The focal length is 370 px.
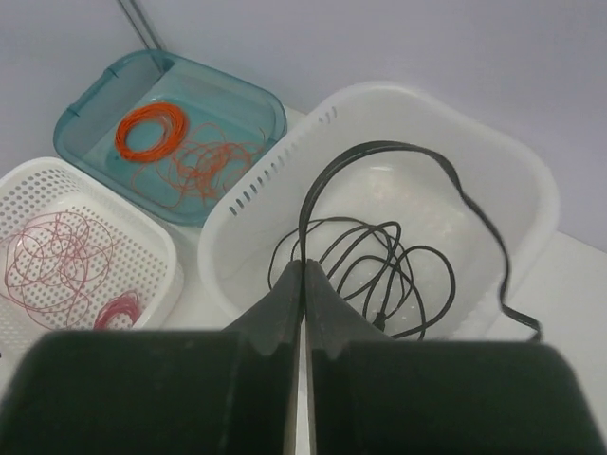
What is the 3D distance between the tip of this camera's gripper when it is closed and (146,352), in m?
0.117

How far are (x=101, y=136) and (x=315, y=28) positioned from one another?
0.447 meters

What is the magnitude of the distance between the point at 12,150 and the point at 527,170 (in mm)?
784

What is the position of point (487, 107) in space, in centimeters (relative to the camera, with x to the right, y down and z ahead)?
(20.4, -14.0, 41.1)

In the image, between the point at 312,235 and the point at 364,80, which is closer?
the point at 364,80

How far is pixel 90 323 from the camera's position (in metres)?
0.535

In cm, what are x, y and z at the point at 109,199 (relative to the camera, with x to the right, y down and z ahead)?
(-28.3, -4.8, 53.3)

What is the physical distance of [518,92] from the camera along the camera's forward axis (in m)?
0.374

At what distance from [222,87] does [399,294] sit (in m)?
0.455

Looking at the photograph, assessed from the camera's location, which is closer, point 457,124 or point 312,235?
point 457,124

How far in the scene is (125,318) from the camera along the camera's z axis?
531 millimetres

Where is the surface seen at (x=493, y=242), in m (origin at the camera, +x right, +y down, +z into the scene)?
(0.229, 0.012, 0.445)

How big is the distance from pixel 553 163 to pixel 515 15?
18.1 centimetres

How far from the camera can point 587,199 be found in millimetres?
432

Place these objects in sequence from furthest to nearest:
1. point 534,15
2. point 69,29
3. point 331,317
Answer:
point 69,29 → point 534,15 → point 331,317

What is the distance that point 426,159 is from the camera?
0.506 m

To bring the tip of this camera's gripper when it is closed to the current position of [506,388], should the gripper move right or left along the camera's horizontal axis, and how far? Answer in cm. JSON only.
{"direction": "right", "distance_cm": 1.9}

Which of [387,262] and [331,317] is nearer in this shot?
[331,317]

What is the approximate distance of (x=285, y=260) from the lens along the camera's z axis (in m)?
0.533

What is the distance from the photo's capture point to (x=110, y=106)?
2.217ft

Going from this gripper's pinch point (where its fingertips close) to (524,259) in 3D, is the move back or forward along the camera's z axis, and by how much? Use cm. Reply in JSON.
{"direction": "forward", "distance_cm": 20.2}

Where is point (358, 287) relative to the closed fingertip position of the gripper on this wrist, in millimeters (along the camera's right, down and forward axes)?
(75, 58, 355)

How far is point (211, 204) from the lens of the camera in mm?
591

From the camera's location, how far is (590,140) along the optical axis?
0.370 meters

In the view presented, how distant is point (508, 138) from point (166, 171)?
0.516 meters

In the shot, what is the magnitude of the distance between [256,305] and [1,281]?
681mm

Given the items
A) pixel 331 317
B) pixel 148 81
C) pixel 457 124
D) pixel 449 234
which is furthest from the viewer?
pixel 148 81
